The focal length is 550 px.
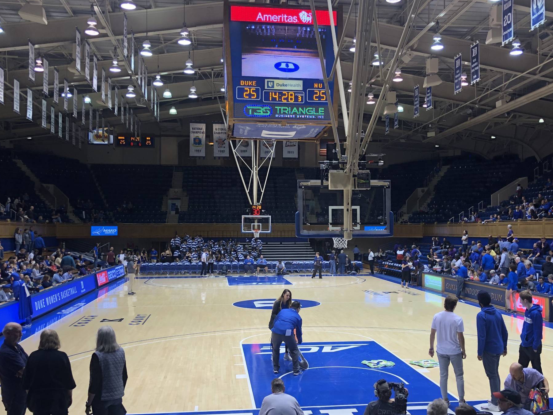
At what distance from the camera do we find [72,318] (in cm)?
1677

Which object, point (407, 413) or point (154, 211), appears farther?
point (154, 211)

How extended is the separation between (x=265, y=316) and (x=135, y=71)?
1223cm

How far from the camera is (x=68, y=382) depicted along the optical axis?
5748mm

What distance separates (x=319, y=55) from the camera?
36.3ft

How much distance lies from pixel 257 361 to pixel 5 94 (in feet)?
70.3

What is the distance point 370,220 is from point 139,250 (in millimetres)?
28491

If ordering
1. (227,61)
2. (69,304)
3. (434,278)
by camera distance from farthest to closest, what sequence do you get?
(434,278) → (69,304) → (227,61)

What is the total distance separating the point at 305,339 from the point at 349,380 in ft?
12.7

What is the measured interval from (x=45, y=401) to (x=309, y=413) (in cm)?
361

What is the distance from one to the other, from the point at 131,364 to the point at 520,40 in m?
19.1

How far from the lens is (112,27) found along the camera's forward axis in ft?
63.2

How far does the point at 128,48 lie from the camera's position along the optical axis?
870 inches

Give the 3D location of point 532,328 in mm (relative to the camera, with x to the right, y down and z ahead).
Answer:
(3794, 1796, 7971)

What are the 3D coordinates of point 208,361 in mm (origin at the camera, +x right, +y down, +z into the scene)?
(-1387, 3135, 11174)

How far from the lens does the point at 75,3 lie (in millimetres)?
18628

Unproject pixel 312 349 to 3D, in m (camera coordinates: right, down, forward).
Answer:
(0.81, 3.19, 12.21)

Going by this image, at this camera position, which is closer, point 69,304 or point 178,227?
point 69,304

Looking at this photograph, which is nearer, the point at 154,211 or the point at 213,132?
the point at 213,132

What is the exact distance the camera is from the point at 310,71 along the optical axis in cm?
1222

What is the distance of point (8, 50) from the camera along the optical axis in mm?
20300

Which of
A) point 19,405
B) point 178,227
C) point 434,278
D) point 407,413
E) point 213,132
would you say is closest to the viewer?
point 19,405

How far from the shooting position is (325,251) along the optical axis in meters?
38.7
